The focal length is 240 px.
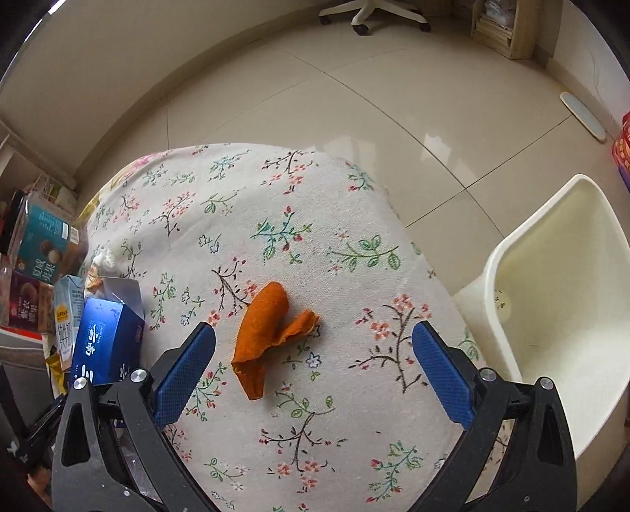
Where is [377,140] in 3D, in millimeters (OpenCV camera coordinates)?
(140, -265, 495)

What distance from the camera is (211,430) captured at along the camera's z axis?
13.0 cm

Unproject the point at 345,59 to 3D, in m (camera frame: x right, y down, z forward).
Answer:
(0.107, -0.699, 0.642)

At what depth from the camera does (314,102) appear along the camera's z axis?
1.922 feet

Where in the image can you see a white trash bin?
(559, 299)

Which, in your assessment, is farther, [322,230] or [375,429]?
[322,230]

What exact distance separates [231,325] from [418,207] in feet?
1.31

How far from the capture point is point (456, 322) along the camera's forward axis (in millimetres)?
121

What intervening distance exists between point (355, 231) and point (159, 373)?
13.0cm

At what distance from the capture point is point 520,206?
37.1 cm

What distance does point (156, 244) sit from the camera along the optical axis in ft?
0.62

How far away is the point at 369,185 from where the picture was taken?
173 mm

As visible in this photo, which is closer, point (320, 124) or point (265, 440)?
point (265, 440)

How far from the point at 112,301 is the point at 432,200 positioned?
0.50 metres

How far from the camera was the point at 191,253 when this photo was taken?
17.8cm

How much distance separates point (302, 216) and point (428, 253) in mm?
317

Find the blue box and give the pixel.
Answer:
(106, 343)

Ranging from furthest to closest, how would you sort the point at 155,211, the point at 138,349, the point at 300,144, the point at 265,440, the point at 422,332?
the point at 300,144
the point at 155,211
the point at 138,349
the point at 265,440
the point at 422,332

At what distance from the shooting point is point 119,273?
0.623 feet
